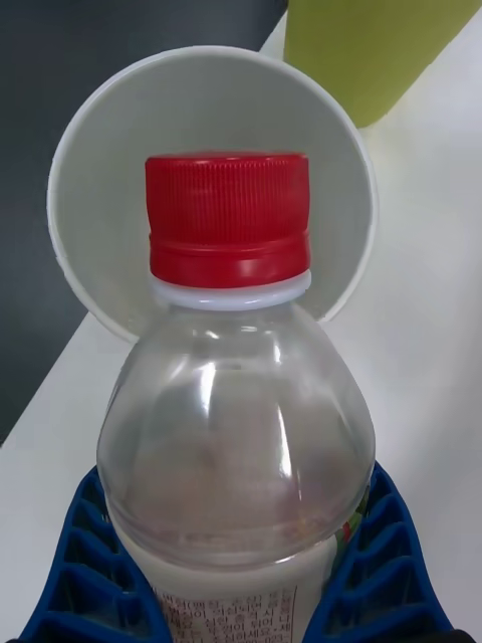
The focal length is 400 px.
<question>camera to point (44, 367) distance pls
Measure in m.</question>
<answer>0.518m.</answer>
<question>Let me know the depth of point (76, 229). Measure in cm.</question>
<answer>26.3cm.</answer>
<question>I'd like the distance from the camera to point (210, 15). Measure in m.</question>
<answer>0.610m.</answer>
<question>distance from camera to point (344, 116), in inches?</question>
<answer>10.1in.</answer>
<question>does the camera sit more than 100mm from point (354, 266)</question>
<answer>Yep.</answer>
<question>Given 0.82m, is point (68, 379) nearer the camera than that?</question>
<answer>Yep.</answer>
